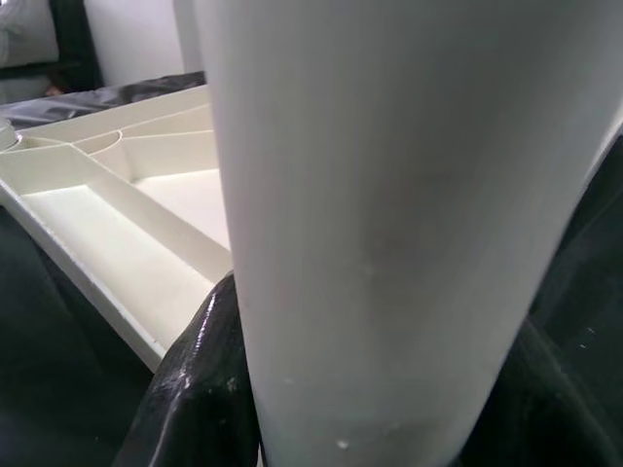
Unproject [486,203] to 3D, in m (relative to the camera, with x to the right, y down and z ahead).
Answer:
(0.021, -0.003, 0.048)

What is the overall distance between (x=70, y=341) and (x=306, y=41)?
212 millimetres

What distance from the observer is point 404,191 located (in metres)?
0.047

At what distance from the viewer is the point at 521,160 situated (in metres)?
0.046

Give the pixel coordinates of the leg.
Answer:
(390,213)

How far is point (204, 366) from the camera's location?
0.191ft

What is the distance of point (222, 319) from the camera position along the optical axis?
0.065m

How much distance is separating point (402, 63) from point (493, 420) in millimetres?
52

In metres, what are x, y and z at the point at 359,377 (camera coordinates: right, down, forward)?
(0.006, 0.020, 0.053)

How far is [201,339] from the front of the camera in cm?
6.3

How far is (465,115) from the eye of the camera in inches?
1.67

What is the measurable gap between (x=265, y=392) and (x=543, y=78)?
5.5 centimetres

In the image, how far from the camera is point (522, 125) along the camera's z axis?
0.144 feet

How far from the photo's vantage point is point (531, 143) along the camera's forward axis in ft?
0.149

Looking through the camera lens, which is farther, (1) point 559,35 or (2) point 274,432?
(2) point 274,432

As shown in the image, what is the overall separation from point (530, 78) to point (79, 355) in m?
0.218

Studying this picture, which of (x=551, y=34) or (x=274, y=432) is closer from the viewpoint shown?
(x=551, y=34)
